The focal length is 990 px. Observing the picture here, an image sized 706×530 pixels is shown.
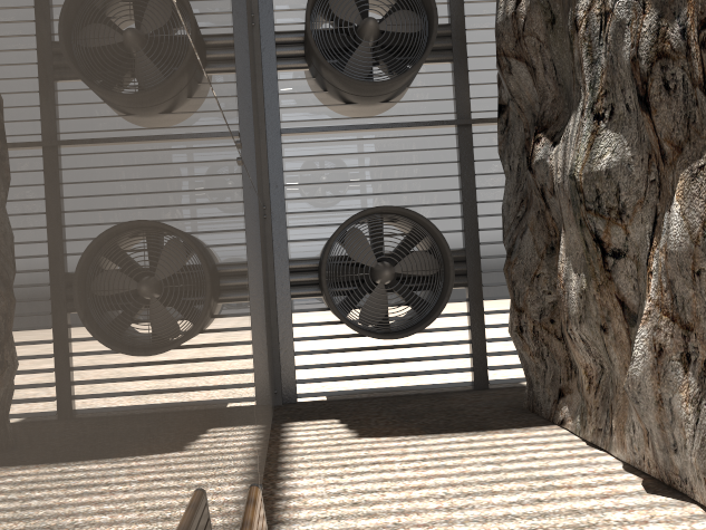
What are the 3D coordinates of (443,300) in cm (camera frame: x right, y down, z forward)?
(108, 43, 1186)

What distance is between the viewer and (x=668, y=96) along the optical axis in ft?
21.4

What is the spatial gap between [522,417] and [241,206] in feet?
16.5

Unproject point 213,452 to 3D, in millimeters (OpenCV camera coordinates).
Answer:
(-500, 673, 3565)

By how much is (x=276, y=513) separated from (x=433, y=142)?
7461mm

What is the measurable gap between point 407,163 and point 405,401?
126 inches

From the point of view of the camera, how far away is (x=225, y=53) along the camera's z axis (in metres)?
5.96

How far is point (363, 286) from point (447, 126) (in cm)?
244

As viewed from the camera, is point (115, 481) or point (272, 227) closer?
point (115, 481)

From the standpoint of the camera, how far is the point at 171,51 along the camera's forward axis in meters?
2.97

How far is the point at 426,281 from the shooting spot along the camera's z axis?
13.2 metres

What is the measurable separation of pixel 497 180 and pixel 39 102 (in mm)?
12350

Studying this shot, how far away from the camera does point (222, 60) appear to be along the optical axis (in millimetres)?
5569

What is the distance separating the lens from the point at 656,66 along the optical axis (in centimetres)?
659

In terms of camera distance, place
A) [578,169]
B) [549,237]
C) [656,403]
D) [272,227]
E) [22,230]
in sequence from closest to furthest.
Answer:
[22,230], [656,403], [578,169], [549,237], [272,227]

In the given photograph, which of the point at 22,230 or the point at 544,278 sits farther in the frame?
the point at 544,278

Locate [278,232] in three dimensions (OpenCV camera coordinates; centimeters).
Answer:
(-99, -43, 1308)

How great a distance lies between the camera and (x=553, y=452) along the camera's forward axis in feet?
27.9

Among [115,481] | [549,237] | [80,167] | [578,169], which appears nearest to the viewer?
[80,167]

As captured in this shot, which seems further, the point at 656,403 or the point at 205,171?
the point at 656,403

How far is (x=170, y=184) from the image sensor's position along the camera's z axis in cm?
274

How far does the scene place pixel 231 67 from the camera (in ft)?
21.4

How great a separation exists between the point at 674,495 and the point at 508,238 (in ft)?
15.8
